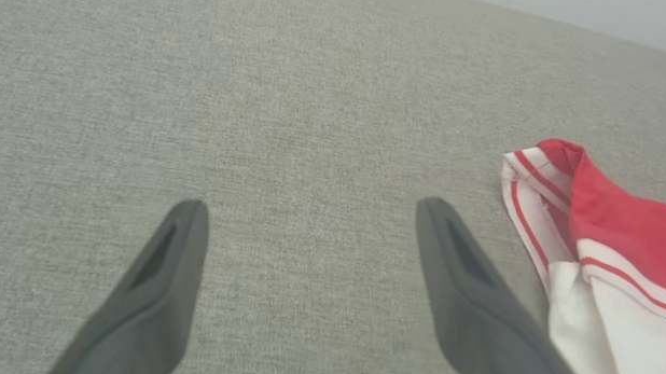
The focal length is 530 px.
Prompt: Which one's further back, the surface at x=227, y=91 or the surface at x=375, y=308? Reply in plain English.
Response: Depth comparison of the surface at x=227, y=91 and the surface at x=375, y=308: the farther is the surface at x=227, y=91.

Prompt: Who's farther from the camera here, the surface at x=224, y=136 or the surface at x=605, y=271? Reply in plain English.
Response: When the surface at x=224, y=136 and the surface at x=605, y=271 are compared by camera distance, the farther is the surface at x=224, y=136.

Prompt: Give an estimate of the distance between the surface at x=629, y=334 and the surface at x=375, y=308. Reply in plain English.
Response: Between the surface at x=629, y=334 and the surface at x=375, y=308, the distance is 105 millimeters.

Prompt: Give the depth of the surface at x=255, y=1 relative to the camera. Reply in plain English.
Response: The depth of the surface at x=255, y=1 is 364 millimeters.

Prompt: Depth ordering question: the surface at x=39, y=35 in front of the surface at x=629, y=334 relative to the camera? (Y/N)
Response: N.

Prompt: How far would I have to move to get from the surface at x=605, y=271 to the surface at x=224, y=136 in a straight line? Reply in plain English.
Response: Between the surface at x=605, y=271 and the surface at x=224, y=136, the distance is 183 millimeters.

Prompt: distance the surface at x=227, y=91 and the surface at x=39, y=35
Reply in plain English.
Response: The actual distance between the surface at x=227, y=91 and the surface at x=39, y=35 is close to 105 millimeters.

